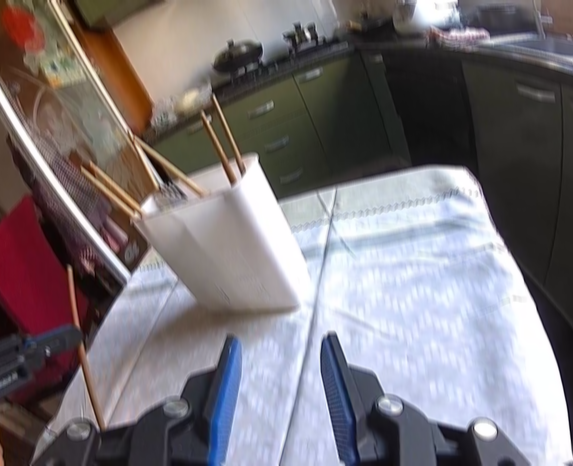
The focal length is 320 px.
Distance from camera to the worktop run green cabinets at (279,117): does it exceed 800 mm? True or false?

true

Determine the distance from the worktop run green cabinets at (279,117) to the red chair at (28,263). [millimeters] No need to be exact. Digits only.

1398

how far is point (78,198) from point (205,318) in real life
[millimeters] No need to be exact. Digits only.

953

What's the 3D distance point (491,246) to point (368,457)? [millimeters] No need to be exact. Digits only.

302

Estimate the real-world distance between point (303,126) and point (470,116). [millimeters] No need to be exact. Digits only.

1002

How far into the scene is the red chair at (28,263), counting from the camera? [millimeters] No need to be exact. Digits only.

883

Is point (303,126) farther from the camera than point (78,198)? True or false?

true

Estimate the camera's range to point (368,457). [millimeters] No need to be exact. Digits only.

61

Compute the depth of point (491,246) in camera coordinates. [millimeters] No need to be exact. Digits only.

288

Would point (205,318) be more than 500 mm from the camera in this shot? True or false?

false

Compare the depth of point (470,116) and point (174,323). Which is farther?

point (470,116)

